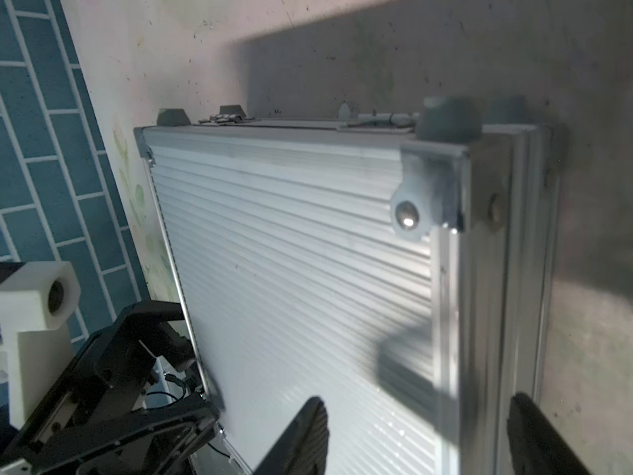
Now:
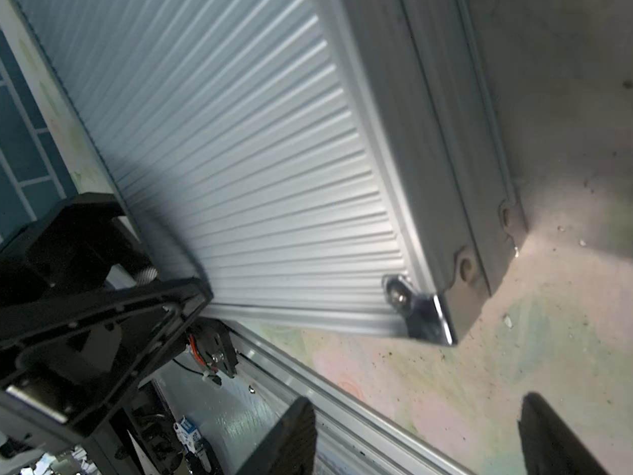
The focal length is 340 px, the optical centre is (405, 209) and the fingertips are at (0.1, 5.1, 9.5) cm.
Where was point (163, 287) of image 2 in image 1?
[184, 410]
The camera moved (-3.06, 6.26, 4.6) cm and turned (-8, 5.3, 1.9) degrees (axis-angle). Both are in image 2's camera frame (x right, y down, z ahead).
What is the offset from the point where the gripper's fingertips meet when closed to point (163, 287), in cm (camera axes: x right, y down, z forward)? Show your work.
In image 1: (184, 410)
Lens distortion: small, but non-square pixels can throw off triangulation
Depth: about 15.9 cm
Right of the camera: about -11.3 cm
Down from the camera: about 3.4 cm
From the fingertips = (right, down, depth) - fingertips = (-11.3, 3.4, 15.9) - (0.1, 5.1, 9.5) = (-11.4, -1.7, 6.4) cm
Between the fingers? no
